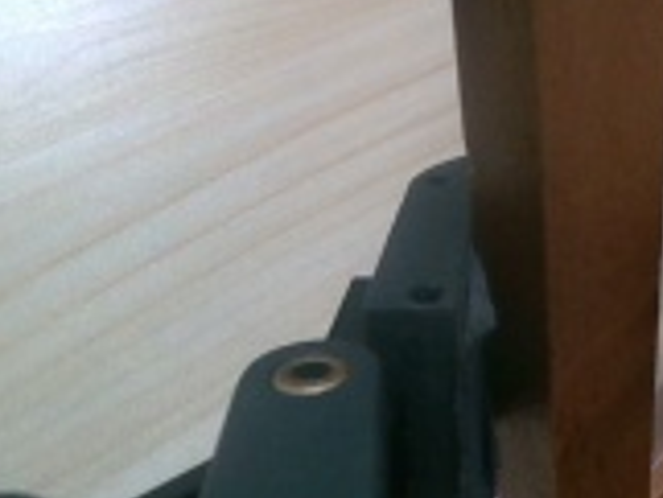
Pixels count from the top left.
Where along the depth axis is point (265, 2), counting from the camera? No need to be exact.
approximately 27 centimeters

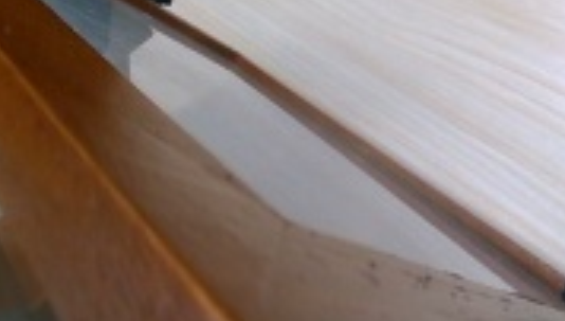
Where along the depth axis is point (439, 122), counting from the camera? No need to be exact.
approximately 37 centimeters

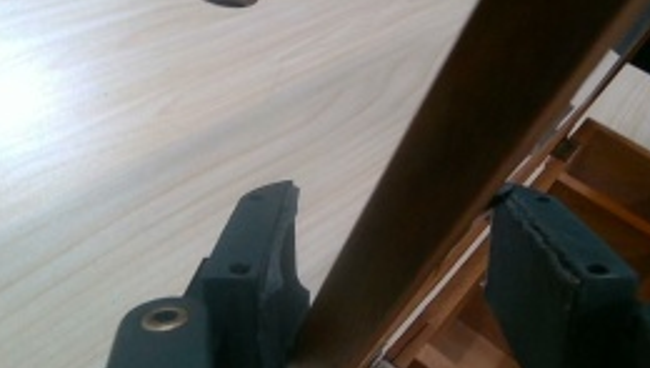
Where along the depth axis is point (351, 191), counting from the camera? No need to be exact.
approximately 29 centimeters

